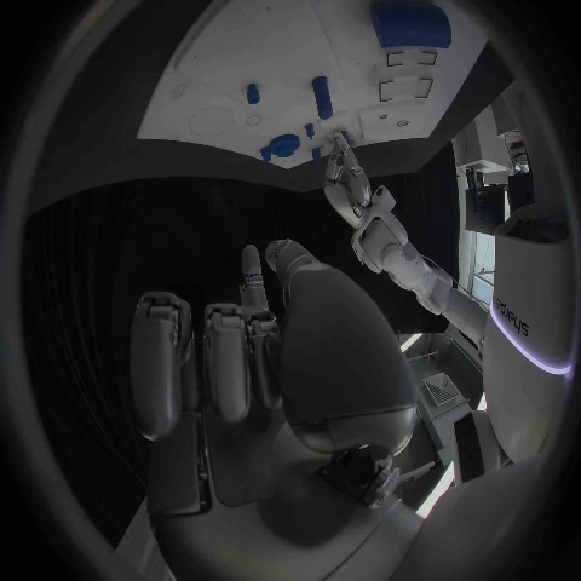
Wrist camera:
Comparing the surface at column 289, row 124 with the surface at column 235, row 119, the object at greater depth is the surface at column 289, row 124.
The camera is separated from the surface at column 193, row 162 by 0.254 m.
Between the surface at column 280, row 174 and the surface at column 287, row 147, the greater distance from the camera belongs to the surface at column 280, row 174.
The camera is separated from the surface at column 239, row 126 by 0.193 m.
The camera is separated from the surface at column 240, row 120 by 0.180 m.
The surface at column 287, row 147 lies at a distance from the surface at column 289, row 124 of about 0.051 m.
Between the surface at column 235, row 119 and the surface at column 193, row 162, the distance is 0.140 m.
